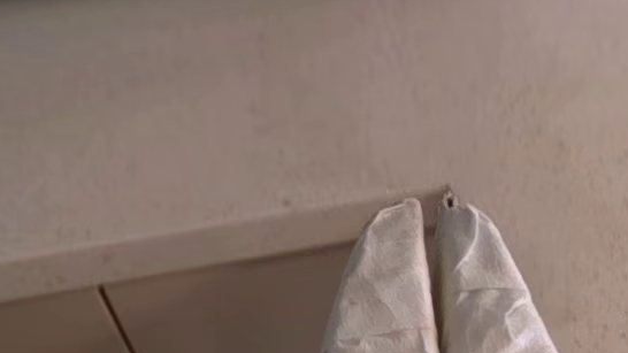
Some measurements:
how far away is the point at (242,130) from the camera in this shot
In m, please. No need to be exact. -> 0.48 m
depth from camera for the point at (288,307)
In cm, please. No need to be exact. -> 46 cm
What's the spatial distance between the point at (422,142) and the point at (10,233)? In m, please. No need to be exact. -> 0.25 m
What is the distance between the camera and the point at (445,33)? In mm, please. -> 534 mm
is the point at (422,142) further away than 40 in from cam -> no
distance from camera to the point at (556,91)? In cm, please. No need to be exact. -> 49 cm
